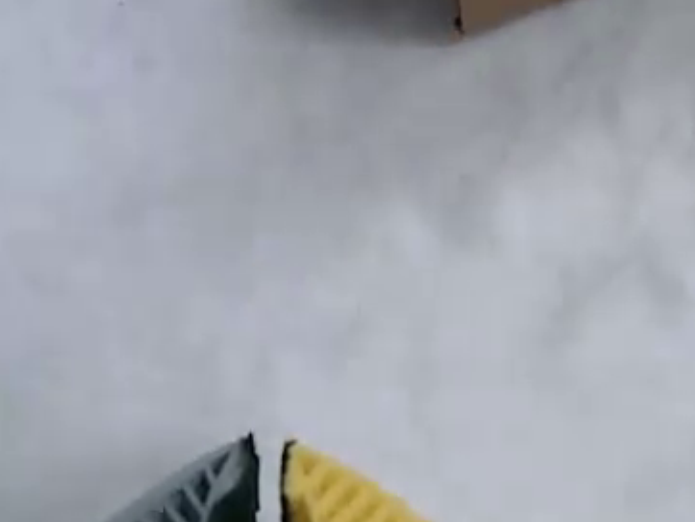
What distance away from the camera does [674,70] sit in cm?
17.6

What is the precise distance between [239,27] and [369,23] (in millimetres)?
31

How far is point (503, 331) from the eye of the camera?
0.539ft

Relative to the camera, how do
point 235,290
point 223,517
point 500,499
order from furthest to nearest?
point 235,290 > point 500,499 > point 223,517

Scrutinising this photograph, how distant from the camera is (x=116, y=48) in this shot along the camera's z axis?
21.2cm

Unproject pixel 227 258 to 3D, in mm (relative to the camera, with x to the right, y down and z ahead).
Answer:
(-26, -1, 184)

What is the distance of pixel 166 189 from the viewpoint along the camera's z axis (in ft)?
0.637

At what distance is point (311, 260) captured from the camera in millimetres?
179

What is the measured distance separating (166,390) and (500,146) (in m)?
0.084

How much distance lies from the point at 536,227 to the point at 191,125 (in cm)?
8.1

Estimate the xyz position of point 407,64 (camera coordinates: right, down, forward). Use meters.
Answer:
(0.013, -0.042, 0.191)

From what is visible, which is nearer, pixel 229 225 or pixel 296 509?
pixel 296 509

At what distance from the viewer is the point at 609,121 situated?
6.89 inches

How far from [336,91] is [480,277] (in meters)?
0.054

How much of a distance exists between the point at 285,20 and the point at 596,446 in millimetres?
117

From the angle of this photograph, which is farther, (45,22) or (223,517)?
(45,22)

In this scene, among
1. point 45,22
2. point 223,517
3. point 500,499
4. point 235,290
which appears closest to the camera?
point 223,517

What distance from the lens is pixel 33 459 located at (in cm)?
17.7

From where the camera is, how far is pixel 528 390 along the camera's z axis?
159 mm

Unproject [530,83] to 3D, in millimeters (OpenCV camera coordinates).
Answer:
(37, -36, 182)

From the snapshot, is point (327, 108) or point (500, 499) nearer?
point (500, 499)

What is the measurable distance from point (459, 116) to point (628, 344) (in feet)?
0.192

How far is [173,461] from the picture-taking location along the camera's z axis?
170 millimetres
